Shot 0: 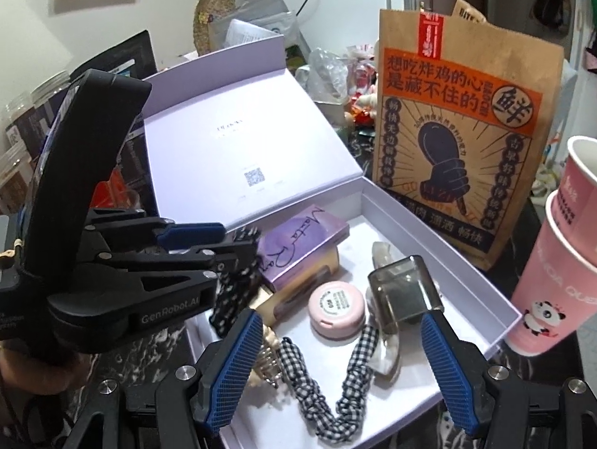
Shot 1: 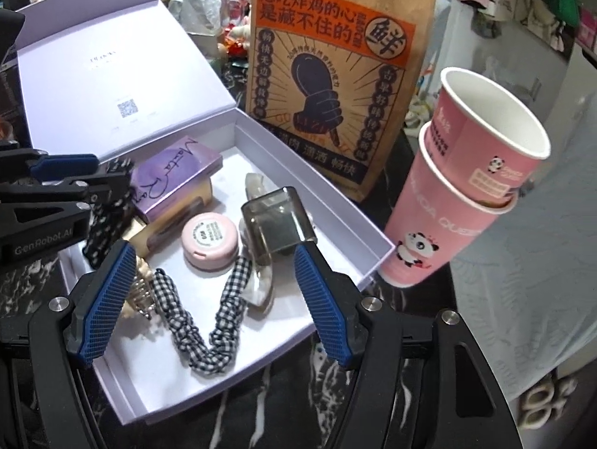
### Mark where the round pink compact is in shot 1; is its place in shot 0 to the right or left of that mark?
right

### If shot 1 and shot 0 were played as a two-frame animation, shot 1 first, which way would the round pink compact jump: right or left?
right

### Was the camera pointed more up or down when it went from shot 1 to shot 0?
up

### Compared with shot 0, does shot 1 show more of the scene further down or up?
down

